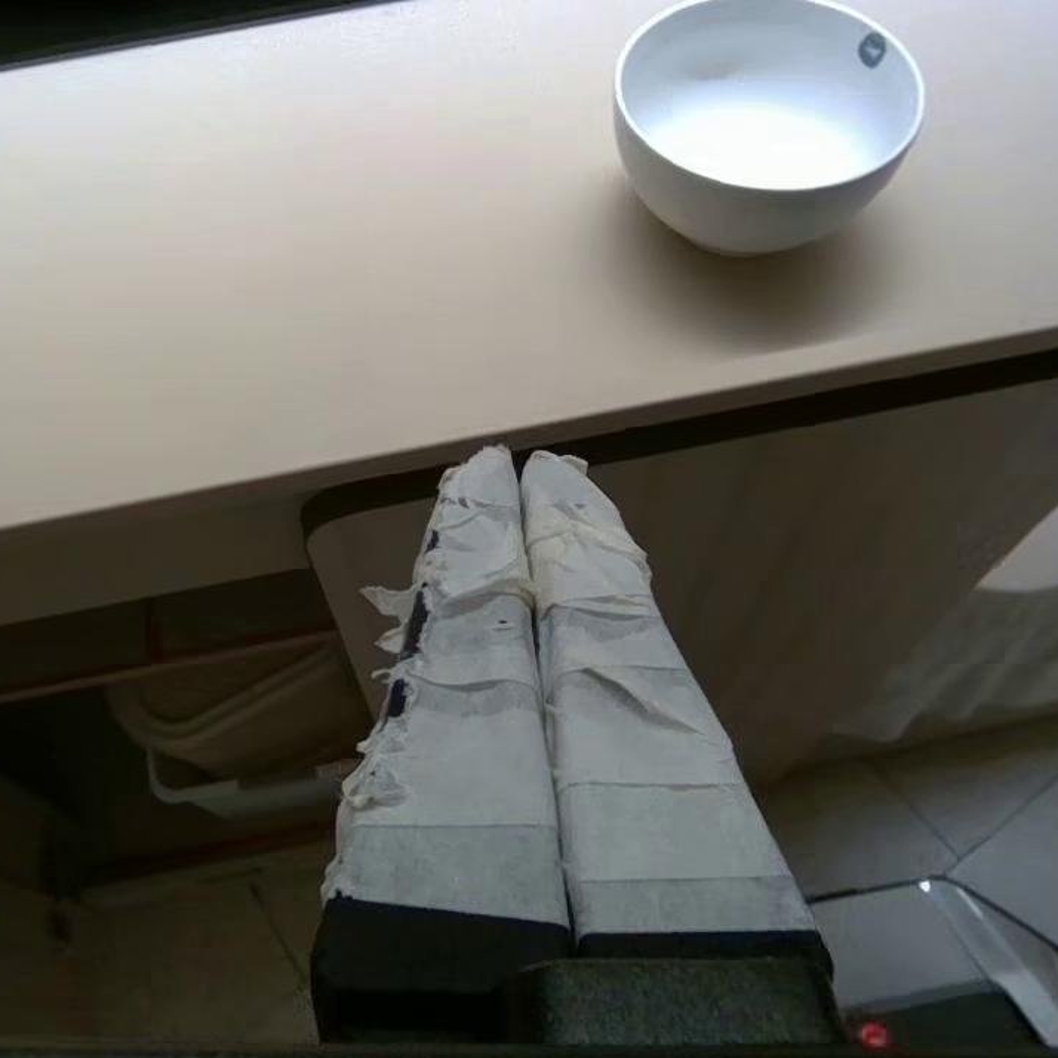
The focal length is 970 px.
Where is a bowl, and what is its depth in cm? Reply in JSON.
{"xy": [768, 86], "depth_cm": 40.0}
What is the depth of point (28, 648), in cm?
76.7
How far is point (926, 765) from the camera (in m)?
1.168
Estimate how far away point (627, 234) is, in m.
0.408
